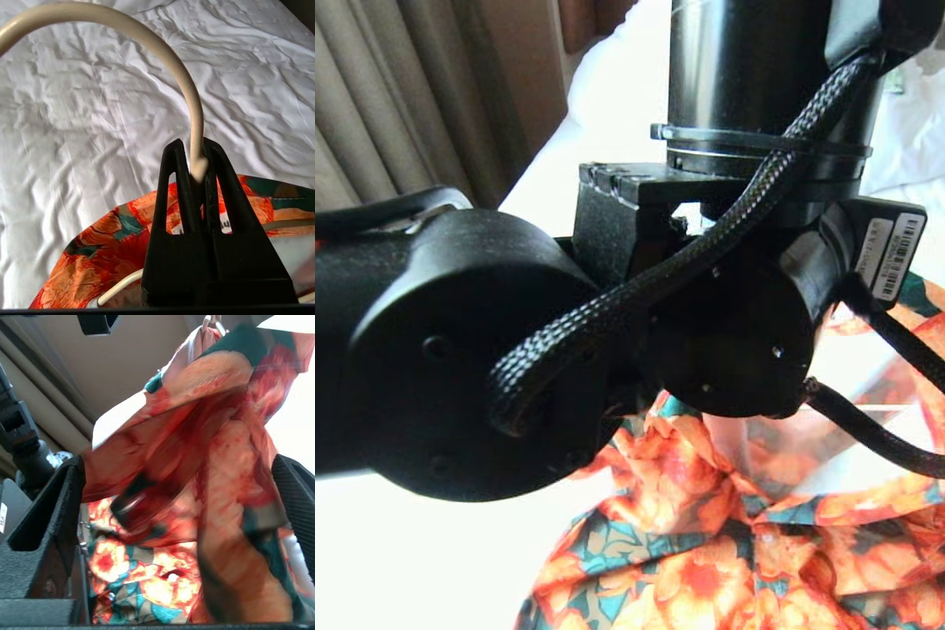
Input: Looking at this photo, is the point at (46, 147) farther from the camera than the point at (25, 219)?
Output: yes
Input: Looking at this photo, is the point at (66, 192) farther from the camera than the point at (236, 101)?
Output: no
Input: Looking at this photo, is the point at (56, 169) farther from the camera than the point at (90, 83)?
Output: no
Input: What's the z-distance of the point at (0, 121) from the camera? Round it.
Output: The camera is 58cm from the point at (0, 121).
Input: Please compute the straight-line distance between the point at (25, 219) and the point at (46, 147). Round it.
Output: ~14cm
